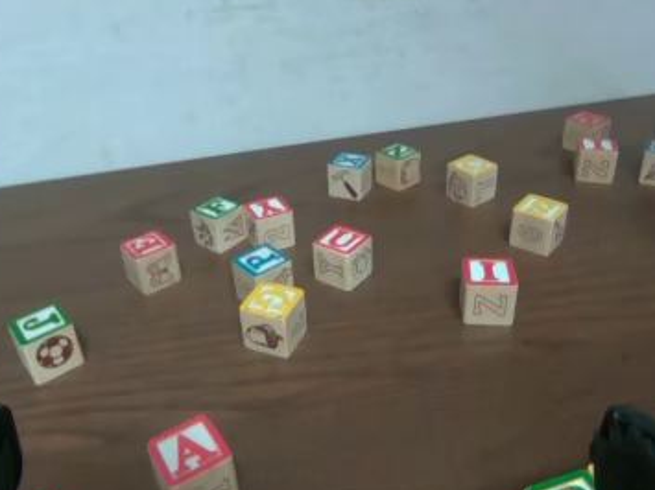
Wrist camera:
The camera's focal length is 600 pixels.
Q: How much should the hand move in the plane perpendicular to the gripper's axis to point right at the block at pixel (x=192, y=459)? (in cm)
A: left 4.7; down 13.3
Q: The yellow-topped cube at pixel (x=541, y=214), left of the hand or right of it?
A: right
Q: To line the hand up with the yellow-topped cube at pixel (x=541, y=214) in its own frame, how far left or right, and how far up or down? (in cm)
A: right 16.6; down 10.4
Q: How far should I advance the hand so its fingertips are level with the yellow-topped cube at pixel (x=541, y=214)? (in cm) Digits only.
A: 30.8
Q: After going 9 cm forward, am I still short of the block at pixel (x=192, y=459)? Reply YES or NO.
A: YES.
